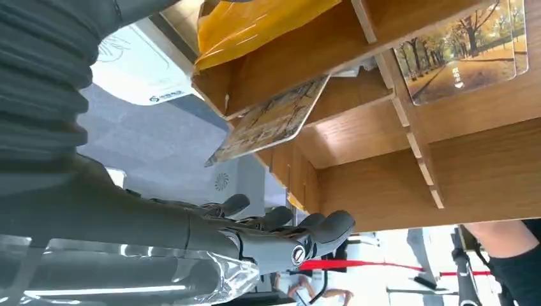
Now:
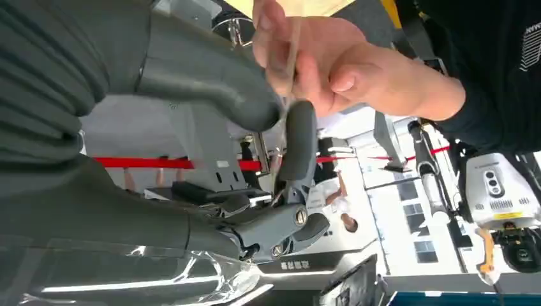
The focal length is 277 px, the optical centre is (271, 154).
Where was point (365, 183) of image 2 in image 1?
[387, 283]
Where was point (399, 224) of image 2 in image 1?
out of view
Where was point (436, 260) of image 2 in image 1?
out of view
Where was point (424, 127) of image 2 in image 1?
[470, 258]
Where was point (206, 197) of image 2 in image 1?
hidden
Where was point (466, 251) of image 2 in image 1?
out of view
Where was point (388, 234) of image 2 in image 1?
out of view
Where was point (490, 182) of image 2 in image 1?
out of view
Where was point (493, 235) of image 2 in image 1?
out of view
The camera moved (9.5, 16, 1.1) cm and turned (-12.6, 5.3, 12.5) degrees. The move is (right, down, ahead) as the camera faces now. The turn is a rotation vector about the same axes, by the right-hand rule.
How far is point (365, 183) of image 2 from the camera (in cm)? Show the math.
In image 1: (387, 283)
Lens distortion: small
Without the rotation = (387, 283) rotated by (12.6, -5.3, -12.5) degrees = (368, 190)
Disparity in y = 190 − 183 = 7 px, too small to triangulate
Depth ≈ 566.3 cm
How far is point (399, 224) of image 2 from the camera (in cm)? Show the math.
In image 1: out of view, so can't triangulate
Depth ≈ 525.7 cm
